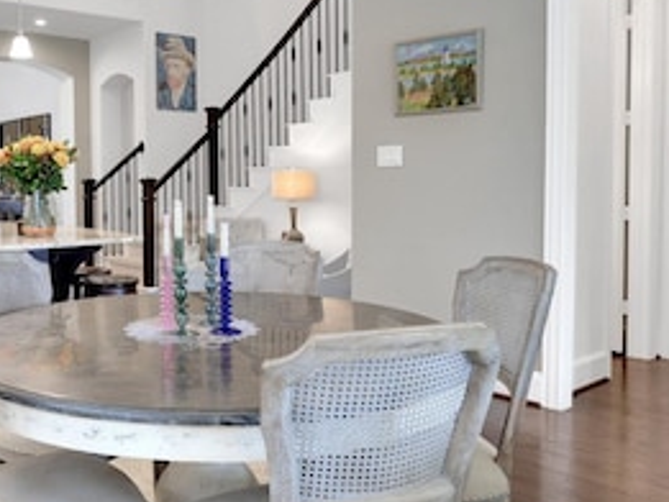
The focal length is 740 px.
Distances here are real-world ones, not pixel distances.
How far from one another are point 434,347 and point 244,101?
5.96m

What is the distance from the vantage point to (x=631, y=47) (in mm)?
5196

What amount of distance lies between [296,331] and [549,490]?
1.55 meters

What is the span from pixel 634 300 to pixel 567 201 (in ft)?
5.35

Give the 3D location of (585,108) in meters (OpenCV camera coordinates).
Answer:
(1.22, -0.74, 4.16)

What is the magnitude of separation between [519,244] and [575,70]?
918 mm

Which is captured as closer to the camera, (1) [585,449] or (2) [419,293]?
(1) [585,449]

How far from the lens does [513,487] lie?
3145mm

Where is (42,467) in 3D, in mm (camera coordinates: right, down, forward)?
(-730, 544, 1743)

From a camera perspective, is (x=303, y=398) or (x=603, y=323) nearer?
(x=303, y=398)

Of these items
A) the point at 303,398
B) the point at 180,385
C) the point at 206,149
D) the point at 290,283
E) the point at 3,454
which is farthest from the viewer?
the point at 206,149

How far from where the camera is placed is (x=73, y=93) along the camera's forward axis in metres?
7.84

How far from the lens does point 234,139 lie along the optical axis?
274 inches

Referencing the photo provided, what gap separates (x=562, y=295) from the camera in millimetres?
4169

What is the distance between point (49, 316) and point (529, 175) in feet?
9.11

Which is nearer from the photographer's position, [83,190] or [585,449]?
[585,449]

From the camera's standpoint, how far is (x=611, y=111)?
4.52 m

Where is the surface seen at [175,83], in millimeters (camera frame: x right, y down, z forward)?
(-1754, -1842, 7802)

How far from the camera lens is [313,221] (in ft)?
20.8

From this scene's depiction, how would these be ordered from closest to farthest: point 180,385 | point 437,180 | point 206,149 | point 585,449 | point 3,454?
1. point 180,385
2. point 3,454
3. point 585,449
4. point 437,180
5. point 206,149

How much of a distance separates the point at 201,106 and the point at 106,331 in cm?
658

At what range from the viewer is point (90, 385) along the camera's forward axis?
1.47 m

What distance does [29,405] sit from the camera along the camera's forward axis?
1416 millimetres
